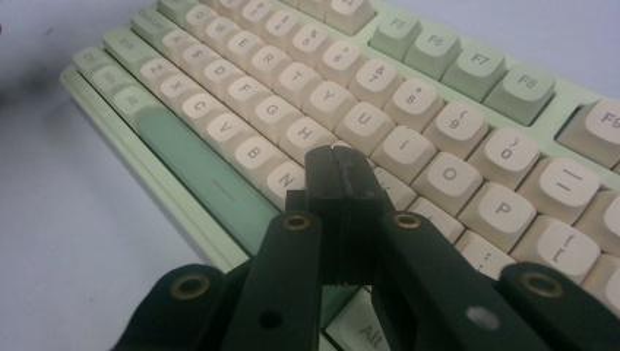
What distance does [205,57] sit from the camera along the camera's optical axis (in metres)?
0.15

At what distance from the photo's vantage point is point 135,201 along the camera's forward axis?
6.03 inches

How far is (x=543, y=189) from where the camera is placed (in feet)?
0.32

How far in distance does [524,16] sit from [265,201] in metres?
0.19

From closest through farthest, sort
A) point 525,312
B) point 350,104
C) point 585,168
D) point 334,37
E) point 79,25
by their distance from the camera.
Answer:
point 525,312, point 585,168, point 350,104, point 334,37, point 79,25

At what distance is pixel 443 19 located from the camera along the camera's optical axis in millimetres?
192

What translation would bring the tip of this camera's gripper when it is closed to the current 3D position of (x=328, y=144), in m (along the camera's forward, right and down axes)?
(0.010, -0.002, -0.019)

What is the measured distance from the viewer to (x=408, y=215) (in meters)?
0.07

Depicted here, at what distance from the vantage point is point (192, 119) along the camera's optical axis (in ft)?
0.45

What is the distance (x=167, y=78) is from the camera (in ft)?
0.49

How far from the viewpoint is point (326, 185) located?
8.3 centimetres

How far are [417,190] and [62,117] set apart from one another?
0.20 metres

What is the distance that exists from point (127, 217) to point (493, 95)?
0.17m

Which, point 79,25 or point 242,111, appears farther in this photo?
point 79,25

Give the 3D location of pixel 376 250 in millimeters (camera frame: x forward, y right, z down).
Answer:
(78, 16, 18)

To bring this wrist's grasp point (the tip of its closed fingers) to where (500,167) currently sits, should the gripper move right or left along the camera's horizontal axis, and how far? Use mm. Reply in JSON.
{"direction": "right", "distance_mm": 54}

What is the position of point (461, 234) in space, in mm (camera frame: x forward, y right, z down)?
(101, 49, 19)

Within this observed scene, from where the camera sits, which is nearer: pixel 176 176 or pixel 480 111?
pixel 480 111

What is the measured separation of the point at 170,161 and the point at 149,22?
93 mm

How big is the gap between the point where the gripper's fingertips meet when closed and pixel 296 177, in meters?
0.01

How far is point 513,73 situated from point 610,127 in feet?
0.11

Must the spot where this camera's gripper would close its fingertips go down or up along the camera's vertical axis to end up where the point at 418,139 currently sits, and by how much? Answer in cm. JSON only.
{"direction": "up", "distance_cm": 1.9}

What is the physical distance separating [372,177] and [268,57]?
89mm

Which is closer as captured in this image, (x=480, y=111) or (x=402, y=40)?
(x=480, y=111)

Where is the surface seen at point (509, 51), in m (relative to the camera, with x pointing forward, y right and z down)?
(0.173, 0.110, -0.068)

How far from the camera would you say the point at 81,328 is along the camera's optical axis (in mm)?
129

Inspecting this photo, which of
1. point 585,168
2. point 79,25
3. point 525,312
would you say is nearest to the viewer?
point 525,312
